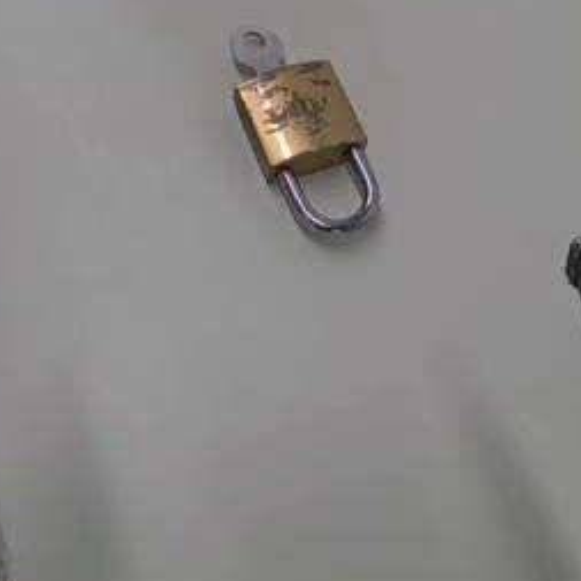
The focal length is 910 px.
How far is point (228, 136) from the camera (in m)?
0.211
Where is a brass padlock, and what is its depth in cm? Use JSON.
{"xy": [299, 118], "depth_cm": 20.2}
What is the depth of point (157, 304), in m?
0.193
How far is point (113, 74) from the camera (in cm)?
21.9
